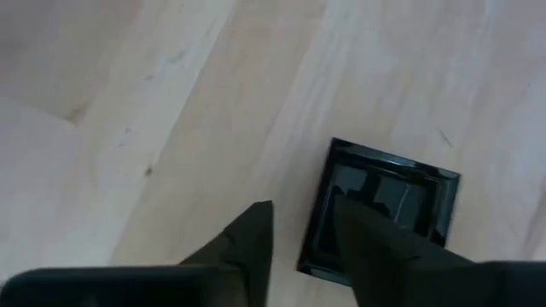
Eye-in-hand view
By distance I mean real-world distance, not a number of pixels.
Any idea how far the spot at [231, 60] is from the spot at [486, 243]?
16.0 centimetres or so.
how far the spot at [397, 17] from the spot at [1, 134]
Approximately 22.1 centimetres.
Checking: how far is the spot at [231, 60] from my camera right now?
About 14.8 centimetres from the camera.
For this image, determine the depth of the spot at [1, 134].
The camera is 14.3 centimetres from the spot at [1, 134].
Checking: how far is the spot at [521, 37] from the spot at [526, 95]?
I get 3.3 centimetres.
Tell me the distance from the viewpoint to the spot at [246, 31].
That's 15.0 centimetres.
Depth reading at the spot at [521, 37]?
Roughly 14.9 centimetres from the viewpoint.
How far back from the lens is the spot at [397, 17]?
The spot at [397, 17] sits about 15.1 centimetres away.
